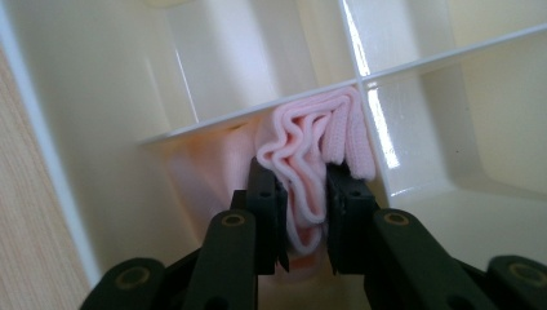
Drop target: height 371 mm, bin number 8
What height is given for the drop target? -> 371 mm
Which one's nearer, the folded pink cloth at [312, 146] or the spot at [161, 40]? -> The folded pink cloth at [312, 146]
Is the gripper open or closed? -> Partly closed, around something
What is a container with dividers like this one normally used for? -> Sorting and storing small items
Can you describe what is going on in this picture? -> A black gripper reaches down into a cream-coloured plastic container split into compartments. Between its jaws is a soft, folded pink item, and a light wood-look surface shows at the left edge.
